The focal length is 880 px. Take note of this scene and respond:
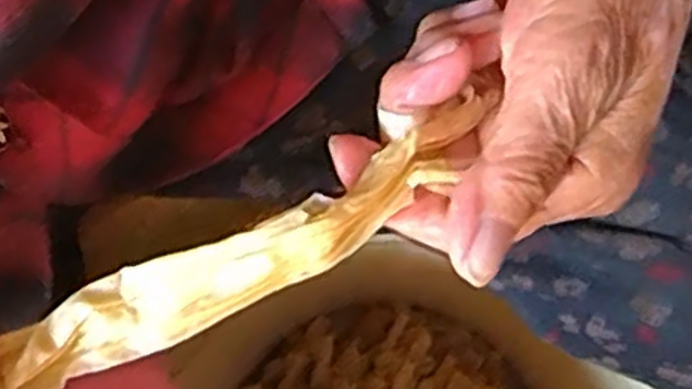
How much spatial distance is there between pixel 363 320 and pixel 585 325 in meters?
0.36

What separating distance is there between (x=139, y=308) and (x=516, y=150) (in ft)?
0.35

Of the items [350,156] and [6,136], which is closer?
[350,156]

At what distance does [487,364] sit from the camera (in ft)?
2.37

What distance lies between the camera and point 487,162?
0.685 feet

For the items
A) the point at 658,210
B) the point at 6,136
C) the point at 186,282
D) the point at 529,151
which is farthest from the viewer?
the point at 658,210

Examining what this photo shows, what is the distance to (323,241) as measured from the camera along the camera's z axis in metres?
0.22

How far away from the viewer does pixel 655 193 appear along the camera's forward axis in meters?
0.32

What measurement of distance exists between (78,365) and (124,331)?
0.02 m

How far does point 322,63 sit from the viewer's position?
0.34 metres

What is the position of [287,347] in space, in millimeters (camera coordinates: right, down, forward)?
(-46, 122, 702)

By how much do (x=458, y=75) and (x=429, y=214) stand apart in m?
0.04

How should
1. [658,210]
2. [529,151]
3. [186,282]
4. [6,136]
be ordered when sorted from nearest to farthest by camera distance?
[529,151] < [186,282] < [6,136] < [658,210]

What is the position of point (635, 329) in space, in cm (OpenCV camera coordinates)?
(11.5, 5.4, 34.6)

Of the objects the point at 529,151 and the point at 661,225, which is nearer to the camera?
the point at 529,151

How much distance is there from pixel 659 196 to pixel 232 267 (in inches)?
6.93

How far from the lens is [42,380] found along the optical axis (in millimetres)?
234

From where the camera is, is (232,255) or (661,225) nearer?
(232,255)

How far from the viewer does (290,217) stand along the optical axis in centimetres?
22.1

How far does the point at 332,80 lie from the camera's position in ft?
1.14

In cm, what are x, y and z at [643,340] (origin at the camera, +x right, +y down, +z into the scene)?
(11.8, 5.8, 34.7)

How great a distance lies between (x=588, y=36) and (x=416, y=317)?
1.744 feet

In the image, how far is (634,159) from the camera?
220 millimetres
